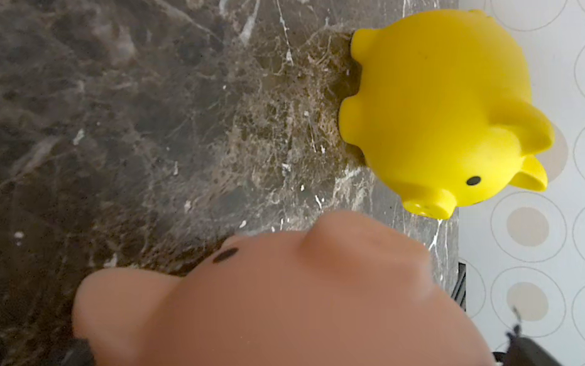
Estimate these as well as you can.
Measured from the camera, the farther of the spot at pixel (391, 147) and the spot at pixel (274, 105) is the spot at pixel (391, 147).
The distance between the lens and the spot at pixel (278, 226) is 205 millimeters.
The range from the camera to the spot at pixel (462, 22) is 227 millimeters.
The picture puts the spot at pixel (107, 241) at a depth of 124 millimeters.
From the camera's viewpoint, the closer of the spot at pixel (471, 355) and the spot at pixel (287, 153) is the spot at pixel (471, 355).
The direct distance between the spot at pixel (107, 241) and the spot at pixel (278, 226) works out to 93 millimeters.
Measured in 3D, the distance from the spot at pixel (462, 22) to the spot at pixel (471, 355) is 186 millimeters.
